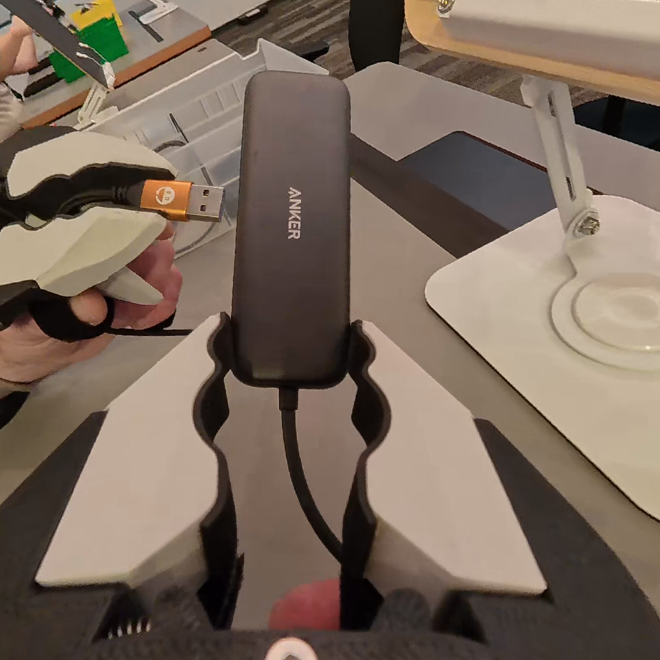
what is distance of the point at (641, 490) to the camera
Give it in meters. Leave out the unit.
0.220
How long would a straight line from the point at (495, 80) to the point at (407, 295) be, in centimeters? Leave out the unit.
240.6
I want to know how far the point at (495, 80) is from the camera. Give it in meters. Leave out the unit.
2.329
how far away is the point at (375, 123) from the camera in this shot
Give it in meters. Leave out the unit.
0.567
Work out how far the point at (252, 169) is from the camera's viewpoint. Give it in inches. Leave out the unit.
6.2
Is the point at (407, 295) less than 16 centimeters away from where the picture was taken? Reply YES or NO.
NO
